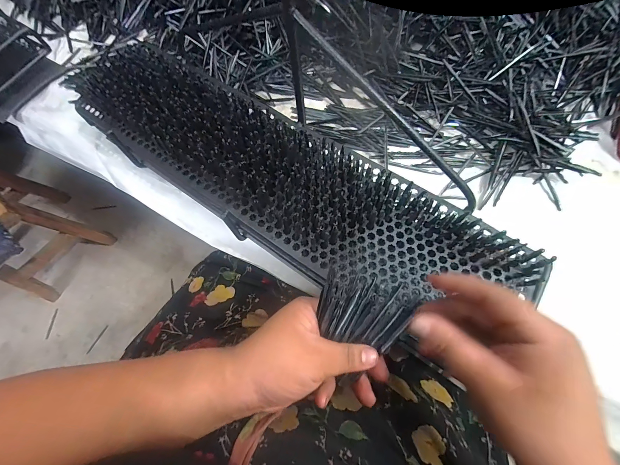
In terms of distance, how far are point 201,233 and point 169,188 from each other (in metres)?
0.09

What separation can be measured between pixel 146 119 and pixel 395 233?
1.055ft

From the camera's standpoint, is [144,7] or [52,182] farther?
[52,182]

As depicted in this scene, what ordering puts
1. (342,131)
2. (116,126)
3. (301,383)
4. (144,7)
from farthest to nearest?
(144,7), (342,131), (116,126), (301,383)

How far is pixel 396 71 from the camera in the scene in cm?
45.6

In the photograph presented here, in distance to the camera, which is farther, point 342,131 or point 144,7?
point 144,7

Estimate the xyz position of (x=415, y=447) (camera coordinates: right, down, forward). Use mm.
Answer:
(95, 194, 252)

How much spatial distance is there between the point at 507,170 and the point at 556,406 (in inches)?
12.93

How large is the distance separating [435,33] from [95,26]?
634 millimetres

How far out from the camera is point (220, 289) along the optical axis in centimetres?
38.4

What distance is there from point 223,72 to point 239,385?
484 millimetres

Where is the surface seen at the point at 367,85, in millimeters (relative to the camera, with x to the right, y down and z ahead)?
(51, -130, 247)

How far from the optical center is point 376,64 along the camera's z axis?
460 mm

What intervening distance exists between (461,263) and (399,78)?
0.33 metres

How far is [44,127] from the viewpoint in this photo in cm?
48.2

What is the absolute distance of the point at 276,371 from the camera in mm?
203

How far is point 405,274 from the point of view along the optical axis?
0.905ft

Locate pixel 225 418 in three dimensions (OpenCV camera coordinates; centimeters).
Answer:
(-6.5, 14.3, 21.4)

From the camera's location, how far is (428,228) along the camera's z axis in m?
0.29

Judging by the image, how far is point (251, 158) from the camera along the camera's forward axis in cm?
30.7

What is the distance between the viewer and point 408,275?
0.903ft

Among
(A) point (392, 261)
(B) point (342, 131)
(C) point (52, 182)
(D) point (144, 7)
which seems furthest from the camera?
(C) point (52, 182)
